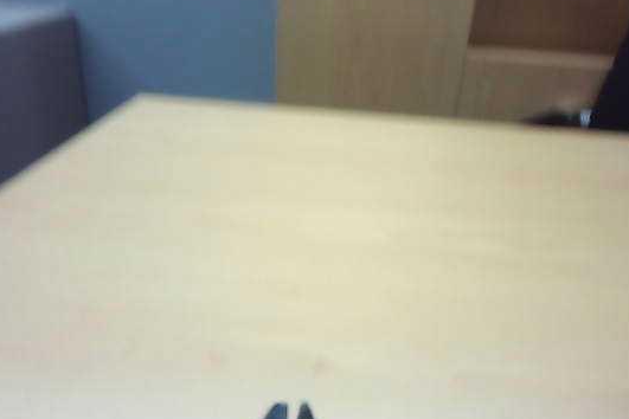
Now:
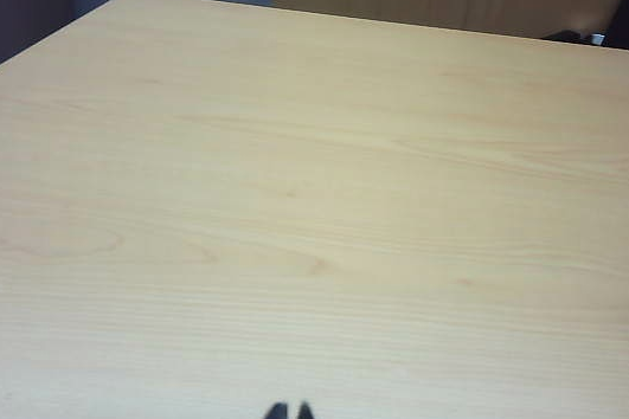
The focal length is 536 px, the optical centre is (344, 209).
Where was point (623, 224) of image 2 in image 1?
[610, 311]
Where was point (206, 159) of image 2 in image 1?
[213, 259]
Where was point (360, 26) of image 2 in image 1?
[356, 122]
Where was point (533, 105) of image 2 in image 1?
[521, 194]
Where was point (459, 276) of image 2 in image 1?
[453, 370]
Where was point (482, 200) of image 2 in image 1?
[474, 291]
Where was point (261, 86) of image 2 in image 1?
[264, 185]
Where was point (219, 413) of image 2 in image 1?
out of view
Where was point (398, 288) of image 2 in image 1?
[395, 384]
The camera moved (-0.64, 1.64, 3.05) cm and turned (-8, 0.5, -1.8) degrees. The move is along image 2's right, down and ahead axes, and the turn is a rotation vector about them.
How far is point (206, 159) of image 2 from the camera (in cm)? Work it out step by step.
Same point in image 1: (213, 259)
Lens distortion: small
With the camera's turn undone = (213, 259) rotated by (8, -0.5, 1.8) degrees = (208, 180)
Disparity in y = 180 - 159 = 21 px
Pixels from centre = 180 - 209 = -29 px
Depth = (focal length * move down - pixels from centre * move ahead) / disparity = (536 * 1.64 - (-29) * 3.05) / 21 = (879.04 - (-88.45)) / 21 = 967.49 / 21 = 46.1 cm
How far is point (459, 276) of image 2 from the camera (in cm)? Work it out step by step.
Same point in image 1: (453, 370)
Lens distortion: small
With the camera's turn undone = (453, 370) rotated by (8, -0.5, 1.8) degrees = (441, 294)
Disparity in x = 441 - 459 = -18 px
Pixels from centre = 441 - 344 = 97 px
Depth = (focal length * move right - pixels from centre * move ahead) / disparity = (536 * (-0.64) - 97 * 3.05) / (-18) = (-343.04 - 295.85) / (-18) = -638.89 / (-18) = 35.5 cm
